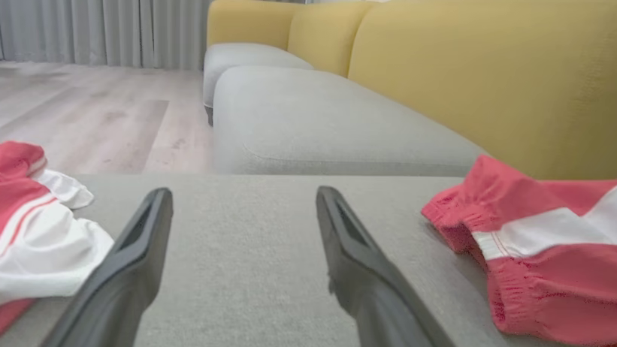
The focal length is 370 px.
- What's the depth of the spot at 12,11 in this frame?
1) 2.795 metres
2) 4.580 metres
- 1
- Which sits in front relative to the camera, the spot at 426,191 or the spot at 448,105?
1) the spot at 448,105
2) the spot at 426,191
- 2
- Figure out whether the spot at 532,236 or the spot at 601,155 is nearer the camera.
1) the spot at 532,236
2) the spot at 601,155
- 1
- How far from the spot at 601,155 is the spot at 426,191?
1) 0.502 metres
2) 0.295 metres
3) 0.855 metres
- 1
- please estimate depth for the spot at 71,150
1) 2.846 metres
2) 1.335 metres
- 2
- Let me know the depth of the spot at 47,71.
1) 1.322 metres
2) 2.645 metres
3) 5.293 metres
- 2
